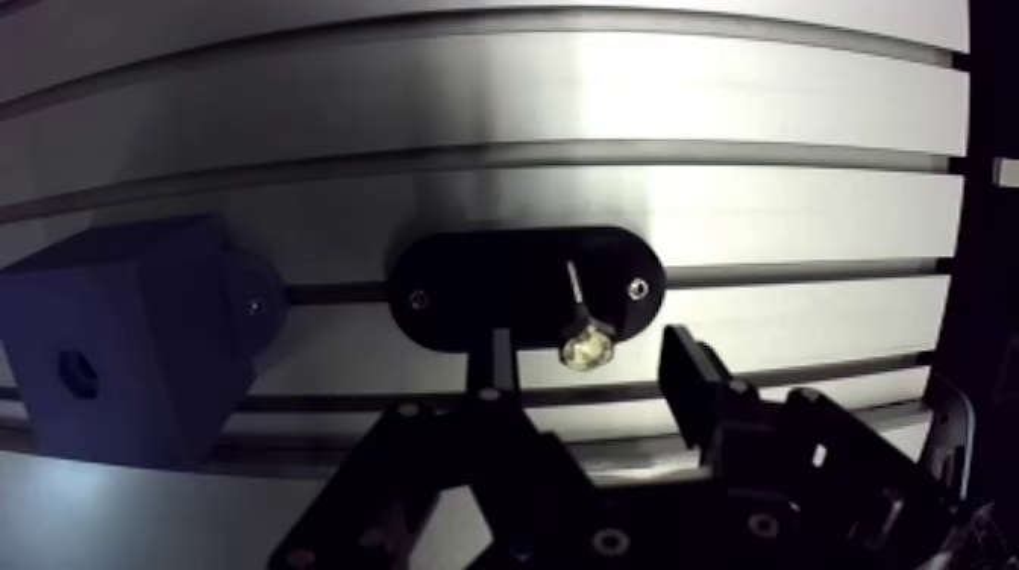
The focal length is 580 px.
Estimate the black oval plate @ (501, 288)'s real width, not how big it looks in the image. No need to be exact. 0.04 metres.
Okay, and how long is the black oval plate @ (501, 288)? No need to be exact. 0.10 metres.
